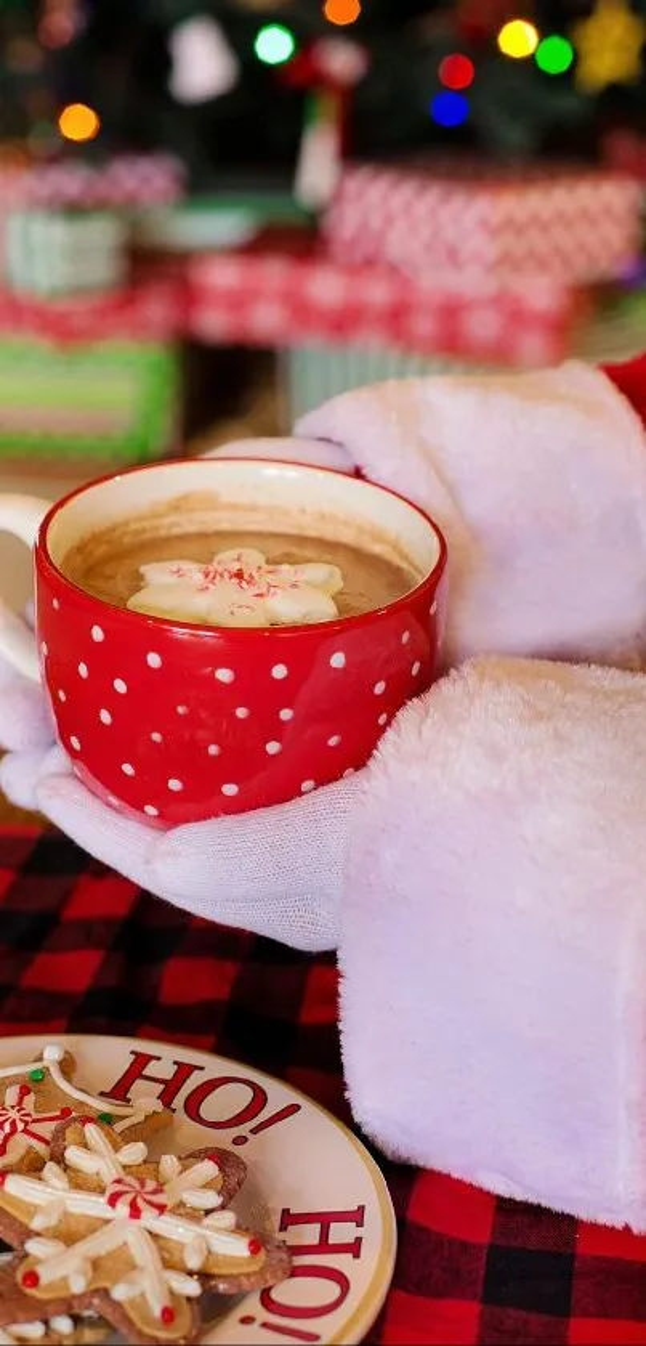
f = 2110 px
Operator: How far is the wrapped gift box at 374,310 from where the picture was taken (cm)? A rough figure will do.
Robot: 181 cm.
Operator: How far off is the green wrapped present at 215,222 from the wrapped gift box at 374,310 (cm)? A rough figure will do.
Robot: 29 cm.
Operator: How long is the wrapped gift box at 374,310 in reality (cm)? A rough figure will do.
Robot: 33 cm.
